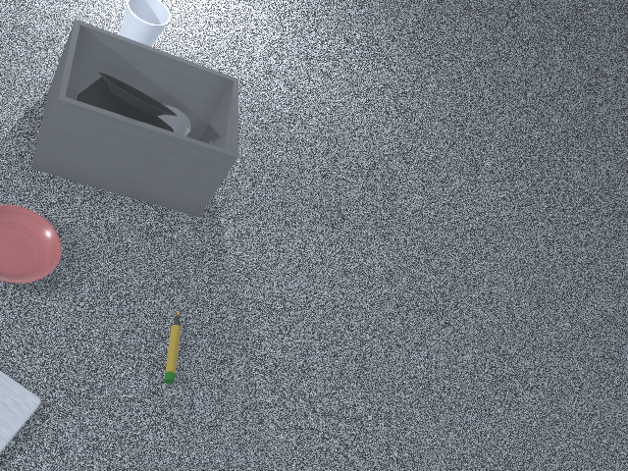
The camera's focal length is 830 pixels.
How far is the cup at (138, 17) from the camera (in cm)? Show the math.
Actual size: about 7.9 cm
Edges: (125, 12), (164, 27)
Apparent size = sqrt((164 - 125)^2 + (27 - 12)^2) = 42 px
Distance from the camera = focal length * actual size / apparent size = 830 * 7.9 / 42 = 156.1 cm
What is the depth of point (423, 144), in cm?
199.0
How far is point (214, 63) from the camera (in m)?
1.78
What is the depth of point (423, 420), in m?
1.47
